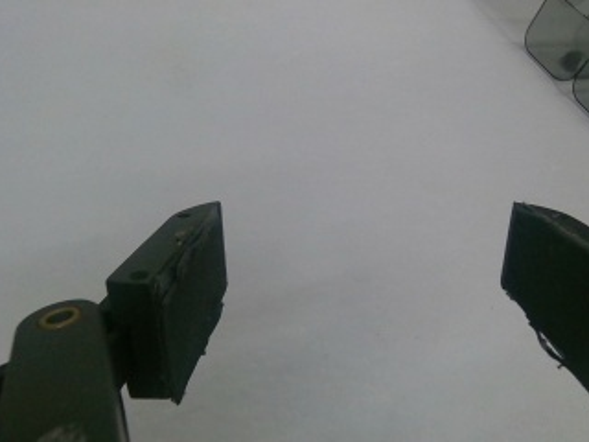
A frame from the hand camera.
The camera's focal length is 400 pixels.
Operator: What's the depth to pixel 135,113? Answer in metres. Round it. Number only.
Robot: 0.21
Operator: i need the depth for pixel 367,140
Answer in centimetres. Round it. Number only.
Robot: 22
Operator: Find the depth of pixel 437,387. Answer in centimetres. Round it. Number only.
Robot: 15
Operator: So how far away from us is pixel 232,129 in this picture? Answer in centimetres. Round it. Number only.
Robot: 21
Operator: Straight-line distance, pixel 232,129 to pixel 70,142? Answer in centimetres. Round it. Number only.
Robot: 7
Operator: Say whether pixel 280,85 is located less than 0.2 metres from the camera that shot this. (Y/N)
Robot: N
